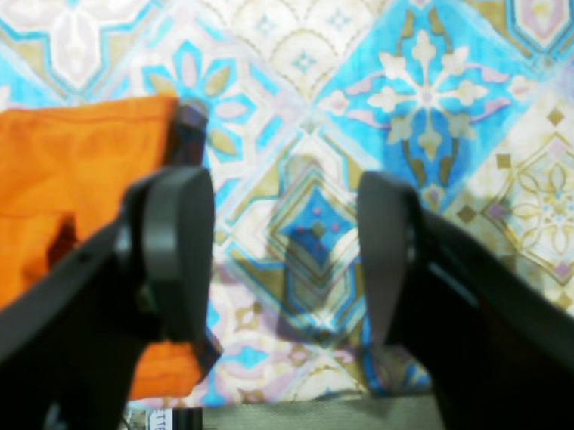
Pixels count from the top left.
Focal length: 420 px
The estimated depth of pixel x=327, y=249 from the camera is 211 millimetres.
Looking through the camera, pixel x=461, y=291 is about 75 millimetres away.
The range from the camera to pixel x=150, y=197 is 85 millimetres.
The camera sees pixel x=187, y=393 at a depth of 200 millimetres.
